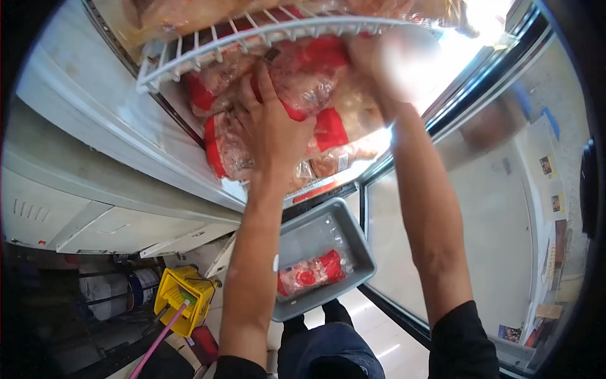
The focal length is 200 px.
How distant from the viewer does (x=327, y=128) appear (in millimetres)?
326

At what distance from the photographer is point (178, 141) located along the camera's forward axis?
208 mm

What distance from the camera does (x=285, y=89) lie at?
0.787 ft

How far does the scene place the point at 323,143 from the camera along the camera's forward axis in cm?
32.2

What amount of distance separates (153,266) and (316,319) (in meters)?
1.157

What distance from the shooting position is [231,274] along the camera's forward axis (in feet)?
0.724

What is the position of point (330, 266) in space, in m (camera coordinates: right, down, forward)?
(0.123, 0.305, 0.711)

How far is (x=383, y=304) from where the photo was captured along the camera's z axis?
520 millimetres

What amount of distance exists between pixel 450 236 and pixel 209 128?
0.381 m

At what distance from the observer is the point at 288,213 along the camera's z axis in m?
0.915

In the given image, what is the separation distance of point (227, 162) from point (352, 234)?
2.179 feet

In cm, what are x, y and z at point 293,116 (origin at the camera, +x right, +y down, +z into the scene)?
(-0.7, -9.7, 25.2)

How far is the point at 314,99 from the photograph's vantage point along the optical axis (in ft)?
0.810

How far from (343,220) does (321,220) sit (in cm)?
10.0

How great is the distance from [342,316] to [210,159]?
923mm

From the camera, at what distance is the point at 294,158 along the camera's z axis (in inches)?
9.77

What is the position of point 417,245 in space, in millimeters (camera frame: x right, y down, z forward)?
(150, 73, 206)
